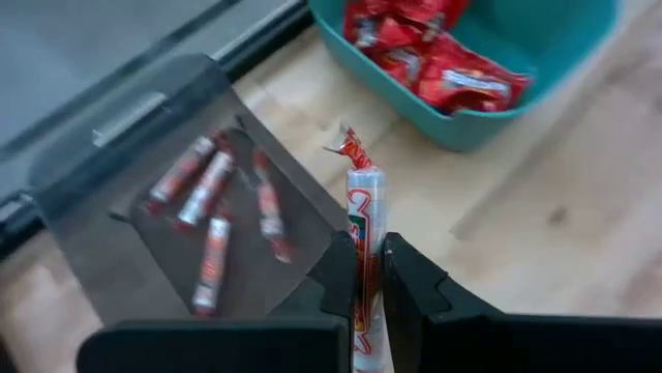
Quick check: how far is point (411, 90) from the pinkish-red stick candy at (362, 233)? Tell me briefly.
I get 8.5 inches.

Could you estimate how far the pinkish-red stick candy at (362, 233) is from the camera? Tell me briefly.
About 3.4 inches from the camera.

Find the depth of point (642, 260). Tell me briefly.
Point (642, 260) sits about 9.4 inches away.

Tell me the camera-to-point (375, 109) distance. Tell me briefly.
Close to 11.6 inches.

